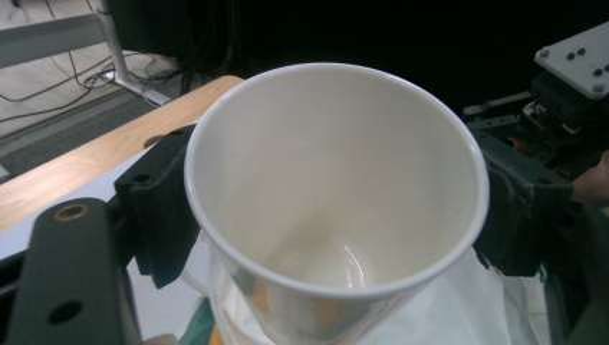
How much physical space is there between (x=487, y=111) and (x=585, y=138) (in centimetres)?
8.2

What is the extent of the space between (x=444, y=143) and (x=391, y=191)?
3.6 centimetres

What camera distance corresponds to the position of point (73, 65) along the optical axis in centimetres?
191.5

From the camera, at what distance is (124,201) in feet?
0.24

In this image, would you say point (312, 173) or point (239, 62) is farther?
point (239, 62)

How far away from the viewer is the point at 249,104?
10.2 centimetres

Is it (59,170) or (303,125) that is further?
(59,170)

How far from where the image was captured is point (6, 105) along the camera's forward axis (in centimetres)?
154.5

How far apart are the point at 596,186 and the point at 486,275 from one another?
0.15 m

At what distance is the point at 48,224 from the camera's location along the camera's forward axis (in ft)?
0.21

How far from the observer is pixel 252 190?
0.12m

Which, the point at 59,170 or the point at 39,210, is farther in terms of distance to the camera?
the point at 59,170

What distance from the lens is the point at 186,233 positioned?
0.285 feet

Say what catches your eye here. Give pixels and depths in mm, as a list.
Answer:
- empty cup (338,187): 144 mm

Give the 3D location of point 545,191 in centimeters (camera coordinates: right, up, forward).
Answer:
(5.3, -0.4, 6.8)

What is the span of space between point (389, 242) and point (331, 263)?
37 mm

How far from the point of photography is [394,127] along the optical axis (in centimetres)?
11.1

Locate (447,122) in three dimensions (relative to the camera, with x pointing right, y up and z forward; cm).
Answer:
(4.2, 1.5, 9.2)
